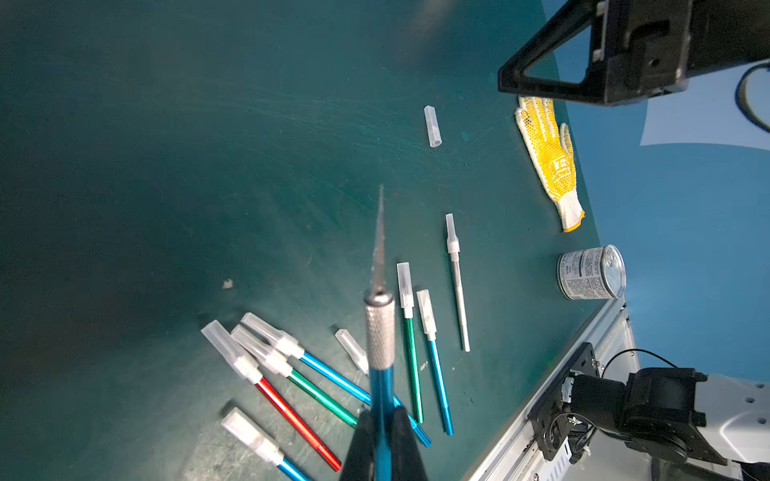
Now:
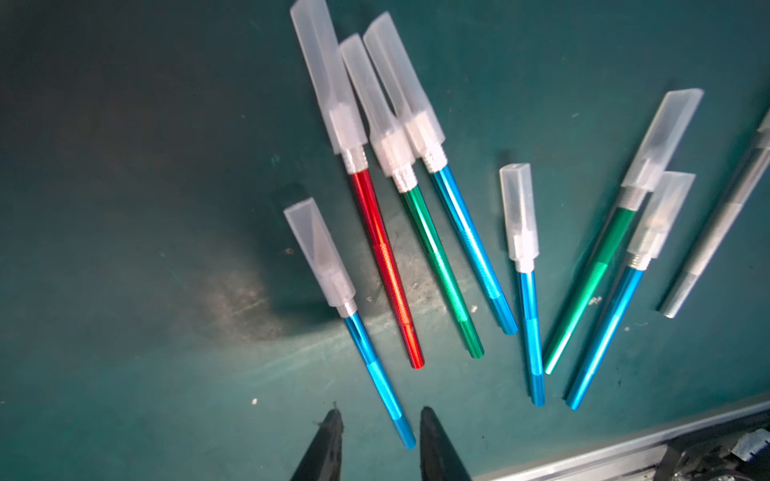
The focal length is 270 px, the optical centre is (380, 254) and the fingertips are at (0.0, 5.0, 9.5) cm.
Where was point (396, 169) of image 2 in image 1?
[279, 369]
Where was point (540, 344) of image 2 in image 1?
[409, 407]
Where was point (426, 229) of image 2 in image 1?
[308, 388]
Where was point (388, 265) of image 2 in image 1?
[293, 418]
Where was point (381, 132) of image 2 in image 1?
[265, 356]
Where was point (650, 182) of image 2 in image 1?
[410, 303]
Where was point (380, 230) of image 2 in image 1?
[282, 402]
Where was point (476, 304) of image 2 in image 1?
[358, 407]
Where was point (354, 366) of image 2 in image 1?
out of view
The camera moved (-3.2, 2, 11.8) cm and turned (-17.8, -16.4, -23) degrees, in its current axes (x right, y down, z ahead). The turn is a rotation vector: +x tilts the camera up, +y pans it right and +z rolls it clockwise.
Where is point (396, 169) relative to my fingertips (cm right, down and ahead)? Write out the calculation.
Same point in image 1: (279, 369)
Lens distortion: small, but non-square pixels can throw off triangulation
Estimated depth ~ 9.9 cm
Right of the camera ~ 0.6 cm
Down from the camera ~ -2.9 cm
From the fingertips = (right, down, depth) - fingertips = (0.6, -2.9, 9.9) - (0.0, 5.0, 9.5) = (0.6, -7.9, 0.4) cm
Between the fingers? no
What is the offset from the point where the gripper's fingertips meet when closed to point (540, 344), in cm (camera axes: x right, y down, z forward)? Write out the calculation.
Same point in image 1: (409, 407)
Lens distortion: small
Corrected for the turn = (409, 407) rotated by (17.8, 16.4, 23) degrees = (438, 329)
Parallax in x = 438 - 540 = -102 px
Pixels from centre = 438 - 380 = 58 px
Depth = (focal length * move right - pixels from centre * move ahead) / parallax = (270 * (-3.2) - 58 * 11.8) / (-102) = (-864 - 684.4) / (-102) = -1548.4 / (-102) = 15.2 cm
Right of the camera ~ 9.0 cm
Down from the camera ~ 4.7 cm
From the fingertips = (right, down, depth) - fingertips = (9.0, 4.7, 15.2) - (0.0, 5.0, 9.5) = (9.0, -0.3, 5.7) cm
Between the fingers? no
